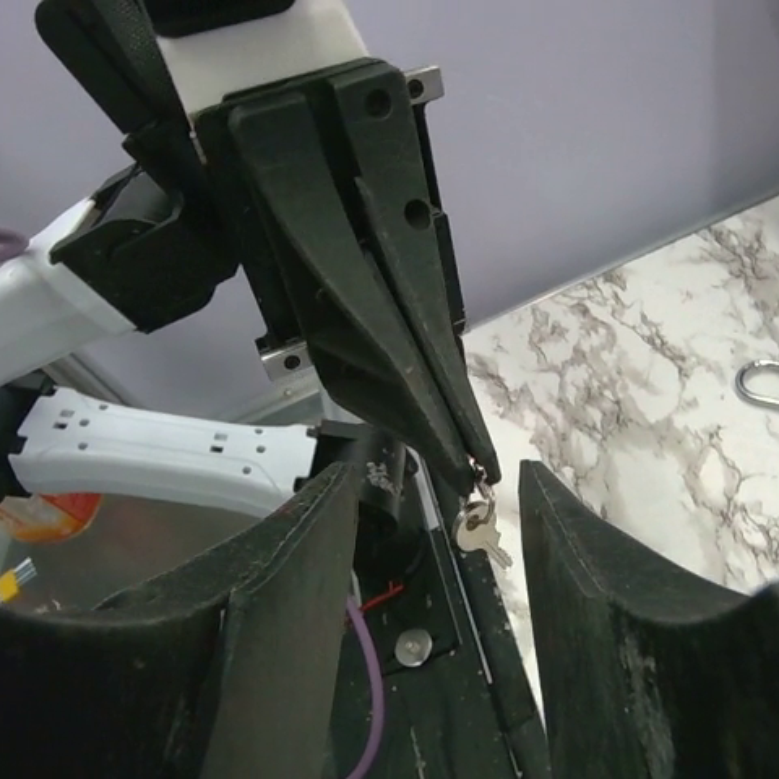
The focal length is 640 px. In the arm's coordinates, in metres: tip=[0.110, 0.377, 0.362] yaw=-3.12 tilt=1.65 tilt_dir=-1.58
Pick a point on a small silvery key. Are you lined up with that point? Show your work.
Small silvery key: pixel (476, 526)
Going straight down, the gripper lands: below the picture
Error right in the picture ≈ -0.002 m
Error up in the picture ≈ 0.012 m
Picture right, in the arm's axes = (cos(yaw), sin(yaw)) = (cos(-3.12), sin(-3.12)) = (-1.000, -0.022)
Picture up, in the arm's axes = (-sin(yaw), cos(yaw)) = (0.022, -1.000)
Move = error right × picture right + error up × picture up = -0.002 × (-1.000, -0.022) + 0.012 × (0.022, -1.000) = (0.002, -0.012) m
Target = tip + move = (0.110, 0.377) + (0.002, -0.012) = (0.112, 0.365) m
Length of the move = √(0.002² + (-0.012)²) = 0.012 m
Lined up (within 0.02 m)? 0.012 < 0.02, so yes
